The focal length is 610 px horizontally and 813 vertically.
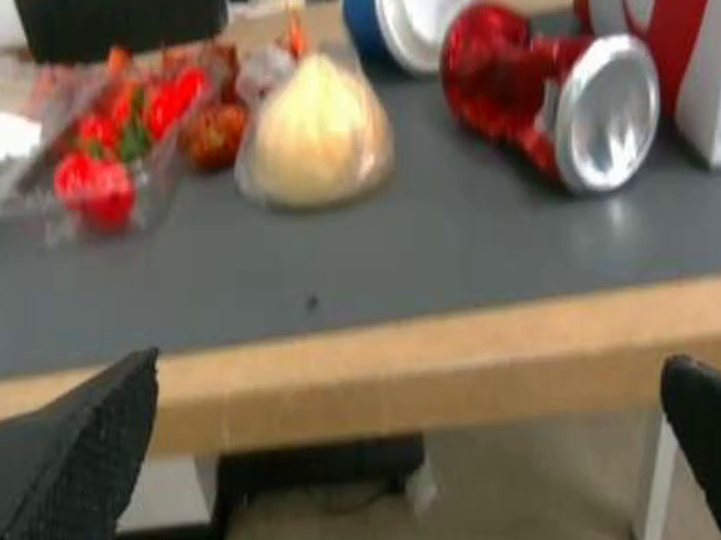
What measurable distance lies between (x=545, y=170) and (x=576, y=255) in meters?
0.061

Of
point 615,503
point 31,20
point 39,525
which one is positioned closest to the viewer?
point 39,525

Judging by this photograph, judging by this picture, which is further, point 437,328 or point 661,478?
point 661,478

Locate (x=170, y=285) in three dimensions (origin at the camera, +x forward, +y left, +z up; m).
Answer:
(0.302, 0.094, -0.006)

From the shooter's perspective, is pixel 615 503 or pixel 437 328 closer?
pixel 437 328

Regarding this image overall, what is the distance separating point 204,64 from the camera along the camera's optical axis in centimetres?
50.1

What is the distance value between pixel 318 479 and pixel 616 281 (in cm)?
106.1

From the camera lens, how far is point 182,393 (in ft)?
0.767

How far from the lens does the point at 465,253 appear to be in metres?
0.278

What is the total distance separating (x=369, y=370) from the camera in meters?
0.226

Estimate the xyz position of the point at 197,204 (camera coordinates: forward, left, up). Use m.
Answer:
(0.375, 0.100, 0.030)

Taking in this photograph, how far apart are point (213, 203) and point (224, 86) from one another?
128mm

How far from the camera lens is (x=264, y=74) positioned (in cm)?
39.0

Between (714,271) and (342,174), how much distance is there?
0.582ft

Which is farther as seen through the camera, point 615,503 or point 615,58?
point 615,503

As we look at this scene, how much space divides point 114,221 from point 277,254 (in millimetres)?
113

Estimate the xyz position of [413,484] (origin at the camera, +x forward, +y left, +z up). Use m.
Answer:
(1.211, -0.108, -0.327)

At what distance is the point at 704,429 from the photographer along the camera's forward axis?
104 mm

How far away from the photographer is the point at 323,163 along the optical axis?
327mm

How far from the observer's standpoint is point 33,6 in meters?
0.726

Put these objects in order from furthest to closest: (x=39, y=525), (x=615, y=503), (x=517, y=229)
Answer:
(x=615, y=503) → (x=517, y=229) → (x=39, y=525)

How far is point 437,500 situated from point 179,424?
3.410ft

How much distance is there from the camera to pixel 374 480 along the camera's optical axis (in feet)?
4.094
